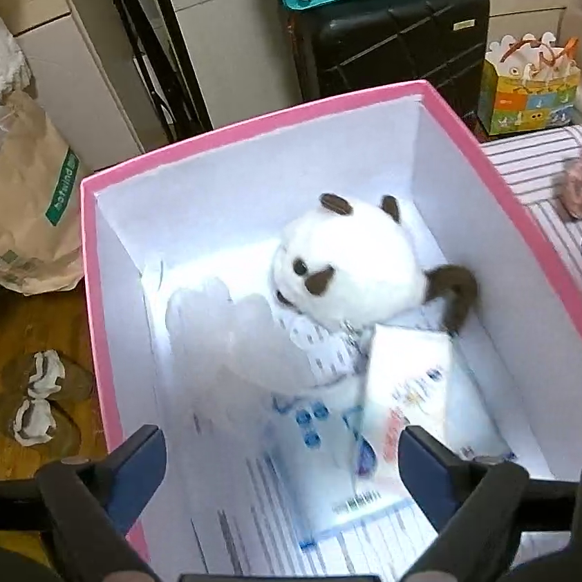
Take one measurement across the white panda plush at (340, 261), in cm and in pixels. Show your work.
Real span ≈ 11.2 cm
Opposite edges: (271, 259), (461, 265)
Span in pixels = √((461 − 271)² + (265 − 259)²) = 190 px
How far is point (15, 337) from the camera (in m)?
1.124
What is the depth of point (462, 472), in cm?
10.6
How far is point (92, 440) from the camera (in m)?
0.998
